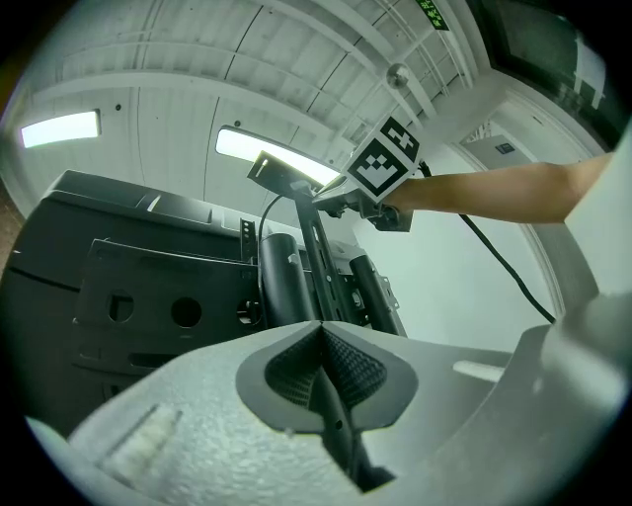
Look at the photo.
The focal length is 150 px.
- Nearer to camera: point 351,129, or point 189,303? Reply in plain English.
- For point 351,129 versus point 189,303, closer to the camera is point 189,303.
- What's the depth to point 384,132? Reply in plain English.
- Seen from the camera, point 384,132 lies at a depth of 0.118 m.
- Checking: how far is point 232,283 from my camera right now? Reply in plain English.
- From where the picture was taken, point 232,283 is about 0.154 m away.
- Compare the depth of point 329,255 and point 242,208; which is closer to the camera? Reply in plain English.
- Of the two, point 329,255 and point 242,208, the one nearest the camera is point 329,255.
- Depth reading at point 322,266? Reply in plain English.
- The camera sees point 322,266 at a depth of 0.273 m.
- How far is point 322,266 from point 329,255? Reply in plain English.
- The distance separating point 322,266 and point 329,255 is roughly 0.041 m.
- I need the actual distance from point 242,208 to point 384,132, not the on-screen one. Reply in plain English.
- As the crow flies, point 242,208 to point 384,132 is 1.943 m.
